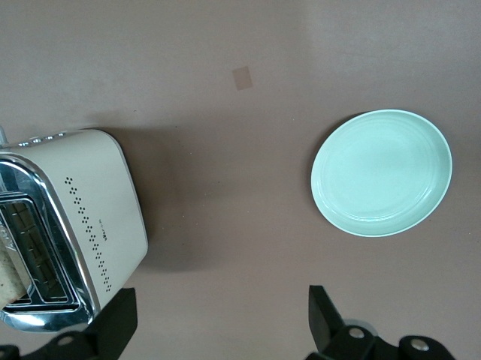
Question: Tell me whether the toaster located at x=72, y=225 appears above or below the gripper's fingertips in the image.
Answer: above

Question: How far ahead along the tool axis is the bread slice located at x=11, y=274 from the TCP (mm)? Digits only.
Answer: 186

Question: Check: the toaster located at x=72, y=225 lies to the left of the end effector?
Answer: yes

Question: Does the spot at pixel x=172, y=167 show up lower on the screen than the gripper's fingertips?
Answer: no

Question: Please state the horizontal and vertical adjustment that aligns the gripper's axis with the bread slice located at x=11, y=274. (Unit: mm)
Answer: 275 to the left and 67 down

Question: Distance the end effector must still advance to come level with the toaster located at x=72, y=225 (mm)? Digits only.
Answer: 175

